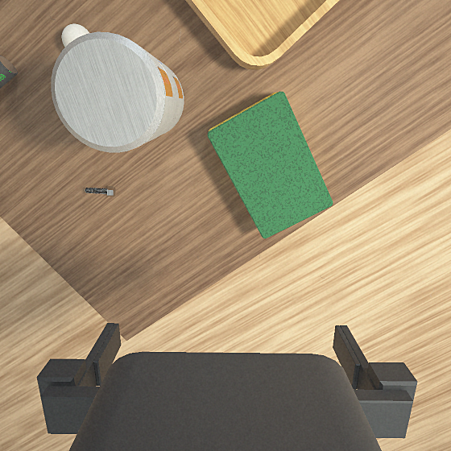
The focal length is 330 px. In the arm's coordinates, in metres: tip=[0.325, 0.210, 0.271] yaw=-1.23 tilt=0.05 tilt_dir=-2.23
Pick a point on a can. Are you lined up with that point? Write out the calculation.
Can: at (114, 93)
Where the gripper would land: (223, 215)
Gap right in the picture ≈ -0.064 m
Gap up in the picture ≈ 0.114 m
Picture right, in the arm's axes = (cos(yaw), sin(yaw)) = (cos(-1.23), sin(-1.23)) = (0.334, -0.942)
Picture up, in the arm's axes = (-sin(yaw), cos(yaw)) = (0.942, 0.334)
Move = gap right × picture right + gap up × picture up = -0.064 × (0.334, -0.942) + 0.114 × (0.942, 0.334) = (0.086, 0.098) m
Goal = tip + move = (0.325, 0.210) + (0.086, 0.098) = (0.411, 0.308) m
Length of the move = √(0.086² + 0.098²) = 0.130 m
Lined up (within 0.02 m)? 0.130 ≥ 0.02, so no
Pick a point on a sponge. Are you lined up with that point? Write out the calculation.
Sponge: at (271, 164)
Where the gripper would land: (223, 215)
Gap right in the picture ≈ 0.042 m
Gap up in the picture ≈ 0.058 m
Picture right, in the arm's axes = (cos(yaw), sin(yaw)) = (cos(-1.23), sin(-1.23)) = (0.334, -0.942)
Picture up, in the arm's axes = (-sin(yaw), cos(yaw)) = (0.942, 0.334)
Move = gap right × picture right + gap up × picture up = 0.042 × (0.334, -0.942) + 0.058 × (0.942, 0.334) = (0.069, -0.020) m
Goal = tip + move = (0.325, 0.210) + (0.069, -0.020) = (0.394, 0.190) m
Length of the move = √(0.069² + (-0.020)²) = 0.072 m
Lined up (within 0.02 m)? 0.072 ≥ 0.02, so no
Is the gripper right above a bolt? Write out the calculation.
Bolt: at (101, 191)
Where the gripper would land: (223, 215)
Gap right in the picture ≈ -0.120 m
Gap up in the picture ≈ 0.028 m
Picture right, in the arm's axes = (cos(yaw), sin(yaw)) = (cos(-1.23), sin(-1.23)) = (0.334, -0.942)
Picture up, in the arm's axes = (-sin(yaw), cos(yaw)) = (0.942, 0.334)
Move = gap right × picture right + gap up × picture up = -0.120 × (0.334, -0.942) + 0.028 × (0.942, 0.334) = (-0.014, 0.122) m
Goal = tip + move = (0.325, 0.210) + (-0.014, 0.122) = (0.311, 0.332) m
Length of the move = √((-0.014)² + 0.122²) = 0.123 m
Lined up (within 0.02 m)? 0.123 ≥ 0.02, so no
